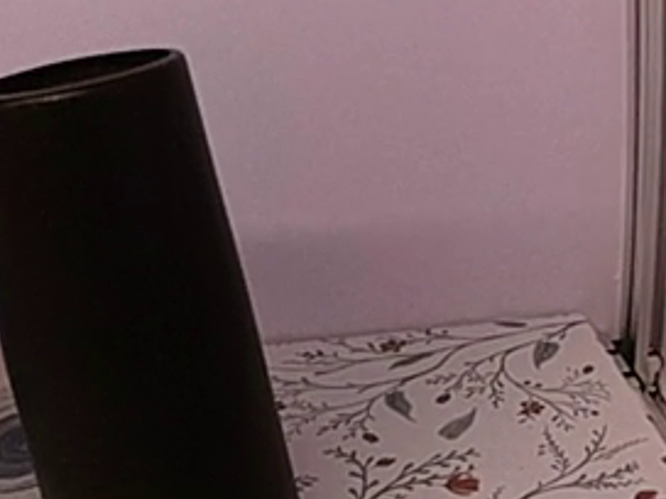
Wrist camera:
Given the spot at (x=319, y=28) and the spot at (x=123, y=341), return the one closer to the camera.
the spot at (x=123, y=341)

camera to the spot at (x=336, y=343) distance pls
Give it in centimetres.
52.1 centimeters

How far off is the spot at (x=441, y=167) from the spot at (x=123, y=341) (centimetres)?
29.7 centimeters

how far away is the spot at (x=253, y=8) from the camera in this shot
Give it in centimetres.
46.2 centimeters

What's the distance to the spot at (x=248, y=262) from the camera position (centimetres)?
51.5 centimeters

